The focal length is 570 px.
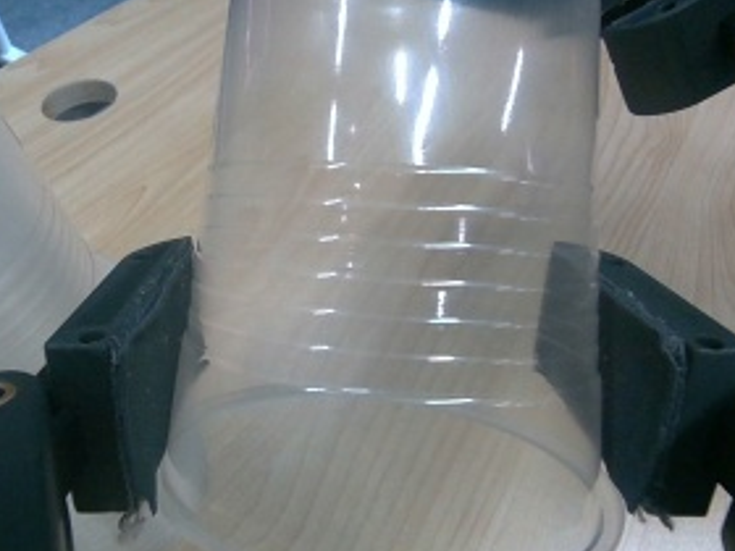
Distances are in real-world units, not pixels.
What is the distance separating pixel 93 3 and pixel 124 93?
174.2 cm

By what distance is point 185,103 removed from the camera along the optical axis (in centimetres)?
36.2

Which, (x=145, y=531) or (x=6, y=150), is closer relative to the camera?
(x=6, y=150)

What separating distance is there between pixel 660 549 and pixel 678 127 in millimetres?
252

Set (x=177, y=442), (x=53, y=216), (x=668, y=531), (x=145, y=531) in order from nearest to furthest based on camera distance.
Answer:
1. (x=177, y=442)
2. (x=53, y=216)
3. (x=145, y=531)
4. (x=668, y=531)

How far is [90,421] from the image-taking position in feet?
0.230

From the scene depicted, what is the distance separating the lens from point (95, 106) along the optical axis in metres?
0.375

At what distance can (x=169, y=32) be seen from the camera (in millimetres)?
422

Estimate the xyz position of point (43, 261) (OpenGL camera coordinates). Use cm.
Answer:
(-6.5, 0.3, -10.9)

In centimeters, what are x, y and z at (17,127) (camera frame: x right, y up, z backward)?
(-22.4, 9.5, -34.3)

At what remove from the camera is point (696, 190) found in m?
0.316

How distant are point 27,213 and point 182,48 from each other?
1.142 feet

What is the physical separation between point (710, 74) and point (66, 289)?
14.3 centimetres

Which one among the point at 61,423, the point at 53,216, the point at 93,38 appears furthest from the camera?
the point at 93,38

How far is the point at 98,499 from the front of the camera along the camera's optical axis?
0.073 meters

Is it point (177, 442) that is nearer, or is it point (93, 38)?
point (177, 442)

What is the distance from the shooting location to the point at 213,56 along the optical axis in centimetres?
40.0

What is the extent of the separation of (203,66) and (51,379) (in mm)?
368

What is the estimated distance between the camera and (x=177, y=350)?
3.57 inches

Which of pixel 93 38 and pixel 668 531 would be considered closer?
pixel 668 531

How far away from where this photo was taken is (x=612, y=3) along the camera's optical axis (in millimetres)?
166

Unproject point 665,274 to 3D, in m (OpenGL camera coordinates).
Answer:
(0.138, 0.001, -0.277)

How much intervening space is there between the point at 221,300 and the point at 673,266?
253 mm
